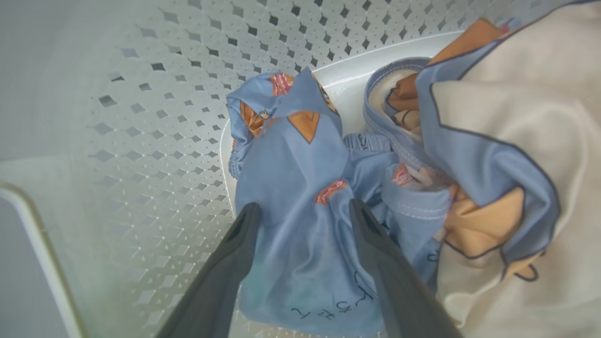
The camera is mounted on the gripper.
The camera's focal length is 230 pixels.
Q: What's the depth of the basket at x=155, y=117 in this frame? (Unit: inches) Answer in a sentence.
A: In this image, the depth of the basket at x=155, y=117 is roughly 4.4 in.
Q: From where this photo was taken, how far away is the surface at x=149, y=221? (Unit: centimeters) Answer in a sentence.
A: The surface at x=149, y=221 appears at a camera distance of 11.7 cm.
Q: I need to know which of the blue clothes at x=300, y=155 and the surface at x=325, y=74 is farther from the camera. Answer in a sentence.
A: Between the blue clothes at x=300, y=155 and the surface at x=325, y=74, the more distant from the lens is the surface at x=325, y=74.
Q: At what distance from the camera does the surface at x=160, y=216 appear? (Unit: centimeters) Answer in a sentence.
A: The distance between the lens and the surface at x=160, y=216 is 12.3 cm.
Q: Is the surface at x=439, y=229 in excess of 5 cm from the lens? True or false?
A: true
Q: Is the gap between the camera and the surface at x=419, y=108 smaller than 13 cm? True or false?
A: true
